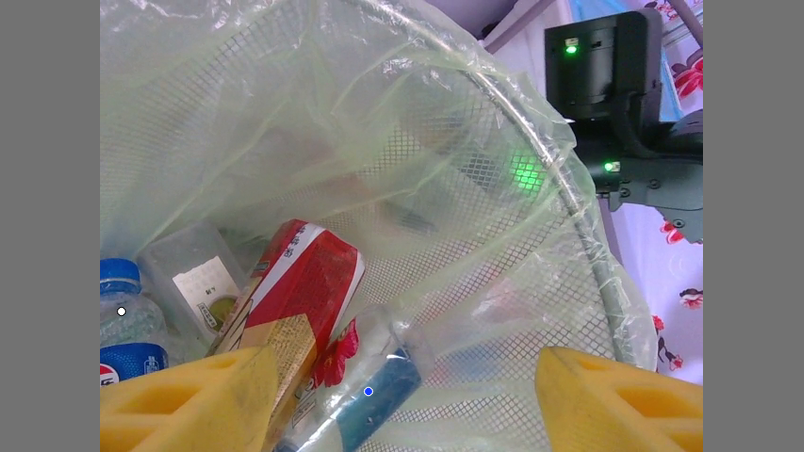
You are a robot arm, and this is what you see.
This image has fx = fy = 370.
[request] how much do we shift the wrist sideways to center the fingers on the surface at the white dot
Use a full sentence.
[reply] The lateral offset of the surface at the white dot from the gripper fingertips is 179 mm left.
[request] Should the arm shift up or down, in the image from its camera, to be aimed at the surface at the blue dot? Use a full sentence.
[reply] Going by the hand-eye camera, the hand must shift toward the surface at the blue dot down.
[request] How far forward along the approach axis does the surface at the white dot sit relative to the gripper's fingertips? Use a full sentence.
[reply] Moving straight along its axis, the tool tip reaches the level of the surface at the white dot after 103 mm.
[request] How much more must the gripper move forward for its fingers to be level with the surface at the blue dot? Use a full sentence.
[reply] Counting only the direction the gripper points, the surface at the blue dot is ahead of the jaw tips by 83 mm.
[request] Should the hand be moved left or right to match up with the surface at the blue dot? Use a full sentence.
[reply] With the gripper as reference, the surface at the blue dot sits to the left.
